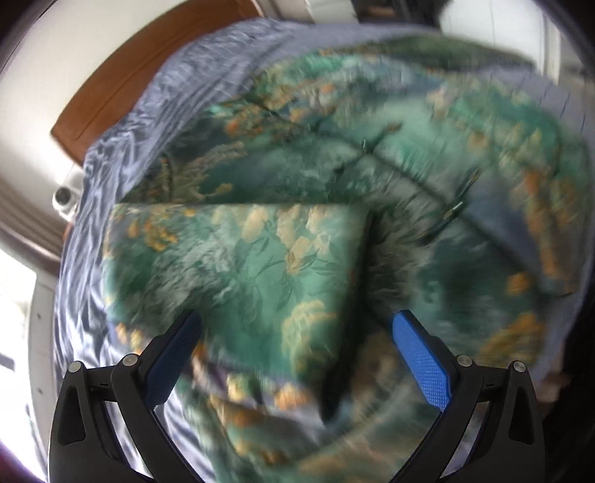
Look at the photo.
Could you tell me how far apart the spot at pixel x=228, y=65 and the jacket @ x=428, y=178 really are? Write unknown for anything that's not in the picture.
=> 1.043 meters.
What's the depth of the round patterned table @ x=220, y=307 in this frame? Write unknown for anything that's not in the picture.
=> unknown
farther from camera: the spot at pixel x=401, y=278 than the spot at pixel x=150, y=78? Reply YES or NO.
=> NO.
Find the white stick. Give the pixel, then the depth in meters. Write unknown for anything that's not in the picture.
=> unknown
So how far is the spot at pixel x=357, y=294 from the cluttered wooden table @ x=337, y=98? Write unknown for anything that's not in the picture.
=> unknown
